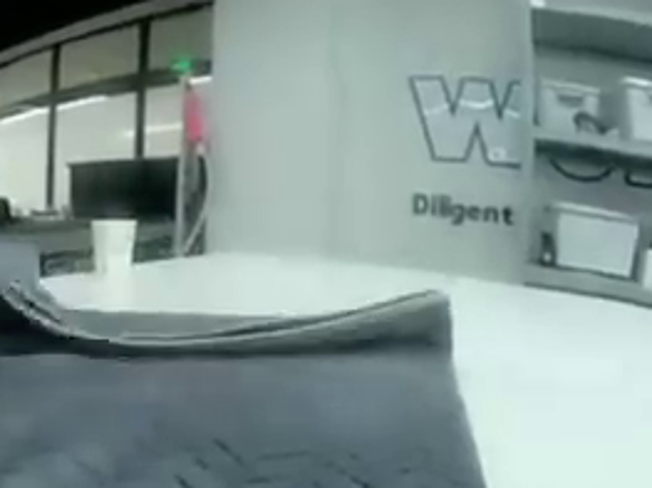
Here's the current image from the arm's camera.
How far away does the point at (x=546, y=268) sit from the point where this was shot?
80.7 in
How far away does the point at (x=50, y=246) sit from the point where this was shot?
80.6 in
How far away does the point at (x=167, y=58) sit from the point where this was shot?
145.3 in
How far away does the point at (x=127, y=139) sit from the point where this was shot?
151.4 in
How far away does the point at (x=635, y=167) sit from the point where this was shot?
92.3 in
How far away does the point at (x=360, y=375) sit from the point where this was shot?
12.4 in
